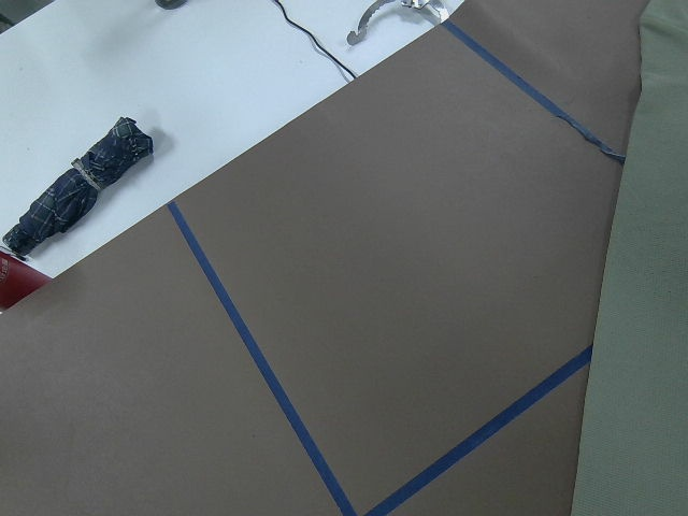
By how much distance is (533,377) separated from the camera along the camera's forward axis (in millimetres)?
429

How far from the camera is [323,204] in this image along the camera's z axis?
0.542m

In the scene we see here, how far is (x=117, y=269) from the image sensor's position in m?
0.559

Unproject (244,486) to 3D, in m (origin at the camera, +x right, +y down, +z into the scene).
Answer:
(-0.088, 0.198, 0.438)

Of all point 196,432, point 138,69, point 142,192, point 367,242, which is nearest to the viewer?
point 196,432

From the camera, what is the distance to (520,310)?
17.92 inches

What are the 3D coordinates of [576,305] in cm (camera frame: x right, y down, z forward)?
(20.7, 4.0, 44.7)

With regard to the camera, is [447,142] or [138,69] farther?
[138,69]

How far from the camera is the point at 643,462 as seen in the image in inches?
15.27

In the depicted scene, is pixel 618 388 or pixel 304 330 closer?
pixel 618 388

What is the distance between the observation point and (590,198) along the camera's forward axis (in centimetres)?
48.6

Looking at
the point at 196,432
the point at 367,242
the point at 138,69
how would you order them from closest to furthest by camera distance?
1. the point at 196,432
2. the point at 367,242
3. the point at 138,69

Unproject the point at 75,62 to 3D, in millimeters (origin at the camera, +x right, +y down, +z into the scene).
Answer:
(-474, -349, 878)

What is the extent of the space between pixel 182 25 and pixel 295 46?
227 millimetres

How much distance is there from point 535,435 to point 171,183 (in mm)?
573

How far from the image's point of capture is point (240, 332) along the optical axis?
499 millimetres

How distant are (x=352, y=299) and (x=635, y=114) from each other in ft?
1.149

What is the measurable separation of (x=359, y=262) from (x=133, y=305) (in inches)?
9.72

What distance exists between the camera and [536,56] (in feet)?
1.869

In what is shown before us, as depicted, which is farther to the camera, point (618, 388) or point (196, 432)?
point (196, 432)

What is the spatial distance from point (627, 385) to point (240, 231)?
1.303ft

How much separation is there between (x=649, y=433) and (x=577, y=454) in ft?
0.192

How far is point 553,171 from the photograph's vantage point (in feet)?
1.660
